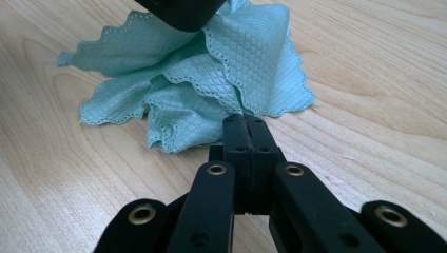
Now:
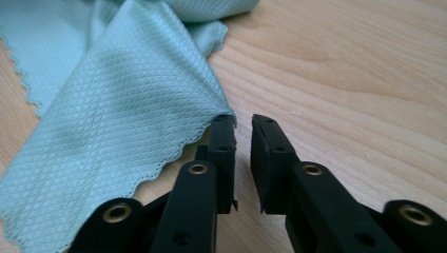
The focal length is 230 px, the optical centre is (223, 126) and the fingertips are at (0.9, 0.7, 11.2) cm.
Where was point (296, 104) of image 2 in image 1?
[348, 146]
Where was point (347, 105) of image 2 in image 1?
[404, 150]
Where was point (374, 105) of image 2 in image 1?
[436, 152]
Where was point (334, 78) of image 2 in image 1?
[388, 117]
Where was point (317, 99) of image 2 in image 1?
[371, 141]
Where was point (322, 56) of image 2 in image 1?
[372, 90]
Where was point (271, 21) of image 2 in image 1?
[315, 47]
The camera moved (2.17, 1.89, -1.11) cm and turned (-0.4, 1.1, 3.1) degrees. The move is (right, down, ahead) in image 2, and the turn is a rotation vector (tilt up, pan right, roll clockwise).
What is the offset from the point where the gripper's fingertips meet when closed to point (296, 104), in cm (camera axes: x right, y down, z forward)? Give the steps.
In image 1: (348, 146)
Lens distortion: small
Without the rotation = (348, 146) rotated by (0.4, -1.1, -3.1) degrees = (343, 138)
Disparity in x = 343 - 296 = 47 px
Pixels from centre = 343 - 223 = 120 px
Depth = (focal length × move right - pixels from centre × move ahead) / disparity = (230 × 2.17 - 120 × (-1.11)) / 47 = (499.1 - (-133.2)) / 47 = 632.3 / 47 = 13.5 cm
Right of the camera = (x - centre x) × depth / focal length = (296 - 223) × 13.5 / 230 = 4.3 cm
Down from the camera = (y - centre y) × depth / focal length = (104 - 126) × 13.5 / 230 = -1.3 cm
From the fingertips = (right, down, depth) - fingertips = (4.3, -1.3, 13.5) - (0.9, 0.7, 11.2) = (3.4, -2.0, 2.3) cm
Between the fingers? no
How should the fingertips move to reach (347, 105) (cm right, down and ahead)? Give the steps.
In image 1: (404, 150)
Lens distortion: small
Without the rotation = (404, 150) rotated by (0.4, -1.1, -3.1) degrees = (398, 138)
Disparity in x = 398 - 347 = 51 px
Pixels from centre = 398 - 223 = 175 px
Depth = (focal length × move right - pixels from centre × move ahead) / disparity = (230 × 2.17 - 175 × (-1.11)) / 51 = (499.1 - (-194.25)) / 51 = 693.35 / 51 = 13.6 cm
Right of the camera = (x - centre x) × depth / focal length = (347 - 223) × 13.6 / 230 = 7.3 cm
Down from the camera = (y - centre y) × depth / focal length = (105 - 126) × 13.6 / 230 = -1.2 cm
From the fingertips = (right, down, depth) - fingertips = (7.3, -1.2, 13.6) - (0.9, 0.7, 11.2) = (6.4, -1.9, 2.4) cm
Between the fingers? no
